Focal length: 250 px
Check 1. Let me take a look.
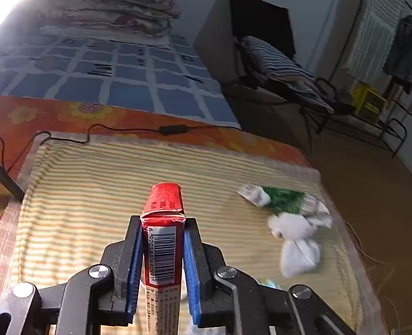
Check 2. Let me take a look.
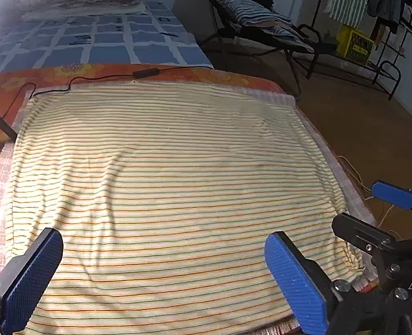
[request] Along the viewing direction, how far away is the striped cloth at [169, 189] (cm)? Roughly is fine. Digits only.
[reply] 34
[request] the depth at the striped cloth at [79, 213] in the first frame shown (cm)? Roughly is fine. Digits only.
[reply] 30
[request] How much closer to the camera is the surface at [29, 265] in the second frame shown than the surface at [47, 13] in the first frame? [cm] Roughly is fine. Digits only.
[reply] 76
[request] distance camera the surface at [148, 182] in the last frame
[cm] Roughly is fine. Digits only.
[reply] 34
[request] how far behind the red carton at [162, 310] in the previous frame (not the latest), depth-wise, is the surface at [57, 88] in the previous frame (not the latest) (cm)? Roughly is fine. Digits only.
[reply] 47
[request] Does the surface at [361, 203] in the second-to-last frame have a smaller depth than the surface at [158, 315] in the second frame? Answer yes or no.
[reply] no
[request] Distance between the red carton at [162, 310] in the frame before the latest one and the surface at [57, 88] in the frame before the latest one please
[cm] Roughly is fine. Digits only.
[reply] 67
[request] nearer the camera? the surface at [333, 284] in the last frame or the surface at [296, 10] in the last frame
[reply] surface at [333, 284] in the last frame
